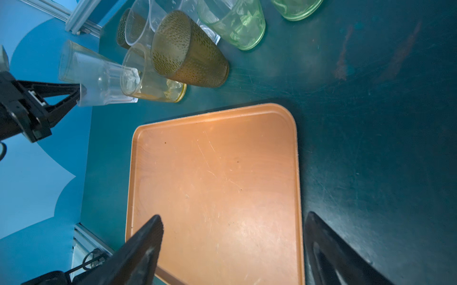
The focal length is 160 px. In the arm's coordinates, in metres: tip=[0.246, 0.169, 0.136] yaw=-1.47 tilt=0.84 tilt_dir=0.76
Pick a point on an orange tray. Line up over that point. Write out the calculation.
Orange tray: pixel (215, 164)
Going straight down, the gripper lands at: (285, 189)
Gap right in the picture ≈ -0.109 m
Gap up in the picture ≈ 0.026 m
Picture right, in the arm's axes = (cos(yaw), sin(yaw)) = (cos(-1.47), sin(-1.47)) = (0.101, -0.995)
Picture up, in the arm's axes = (-sin(yaw), cos(yaw)) = (0.995, 0.101)
Move = gap right · picture right + gap up · picture up = -0.109 · (0.101, -0.995) + 0.026 · (0.995, 0.101) = (0.015, 0.111) m
New position = tip + move = (0.246, 0.169) + (0.015, 0.111) = (0.261, 0.280) m
Length of the move = √(0.015² + 0.111²) = 0.112 m
Lined up before the move (within 0.02 m)? 0.112 ≥ 0.02, so no
